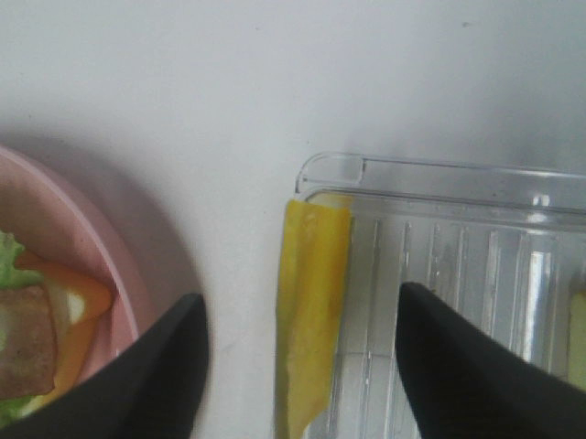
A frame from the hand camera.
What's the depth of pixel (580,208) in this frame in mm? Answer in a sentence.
The estimated depth of pixel (580,208) from the camera is 177 mm.
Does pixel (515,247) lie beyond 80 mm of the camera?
Yes.
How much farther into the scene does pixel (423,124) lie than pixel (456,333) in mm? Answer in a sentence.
Pixel (423,124) is more remote from the camera than pixel (456,333) by 97 mm.
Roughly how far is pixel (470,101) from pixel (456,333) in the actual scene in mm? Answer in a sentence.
Between pixel (470,101) and pixel (456,333), the distance is 122 mm.
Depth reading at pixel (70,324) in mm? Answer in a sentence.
The depth at pixel (70,324) is 183 mm.
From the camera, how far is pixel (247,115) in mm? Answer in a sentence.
Pixel (247,115) lies at roughly 200 mm from the camera.
